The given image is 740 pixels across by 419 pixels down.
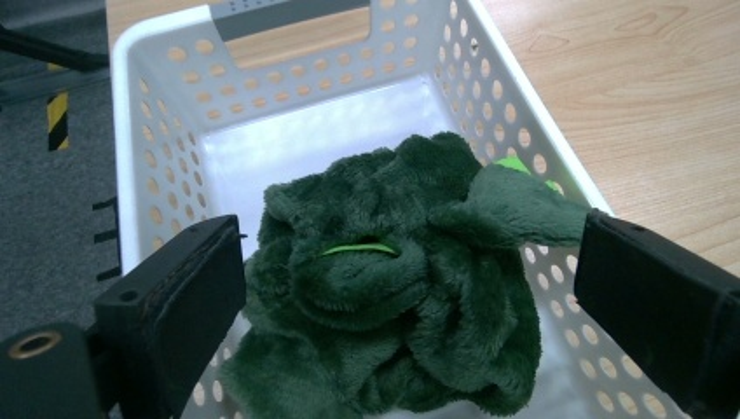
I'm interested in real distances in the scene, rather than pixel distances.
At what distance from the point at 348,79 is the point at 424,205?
0.458 feet

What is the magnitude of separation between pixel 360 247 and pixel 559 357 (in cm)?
12.7

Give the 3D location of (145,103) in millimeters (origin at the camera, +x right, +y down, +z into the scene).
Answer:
(-107, -51, 180)

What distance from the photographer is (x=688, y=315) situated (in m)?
0.07

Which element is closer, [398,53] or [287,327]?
[287,327]

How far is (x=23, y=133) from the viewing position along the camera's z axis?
1.01m

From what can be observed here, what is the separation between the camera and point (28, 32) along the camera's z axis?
1141mm

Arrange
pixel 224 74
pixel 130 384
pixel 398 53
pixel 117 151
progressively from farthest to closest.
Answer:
1. pixel 398 53
2. pixel 224 74
3. pixel 117 151
4. pixel 130 384

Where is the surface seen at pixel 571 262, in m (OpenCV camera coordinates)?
(0.087, 0.023, 0.163)

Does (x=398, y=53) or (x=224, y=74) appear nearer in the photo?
(x=224, y=74)

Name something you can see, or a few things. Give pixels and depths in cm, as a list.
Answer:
- crumpled green fleece cloth (393,288): 11.8 cm
- white perforated basket (177,131): 20.7 cm

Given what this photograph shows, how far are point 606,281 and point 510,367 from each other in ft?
0.19

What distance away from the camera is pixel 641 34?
0.27 meters

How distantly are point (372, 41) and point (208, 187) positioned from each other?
129mm

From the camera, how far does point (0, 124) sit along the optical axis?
1020mm

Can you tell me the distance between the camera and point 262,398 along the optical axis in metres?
0.14

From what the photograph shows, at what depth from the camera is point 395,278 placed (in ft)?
0.39

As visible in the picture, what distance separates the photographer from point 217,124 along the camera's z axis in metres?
0.24
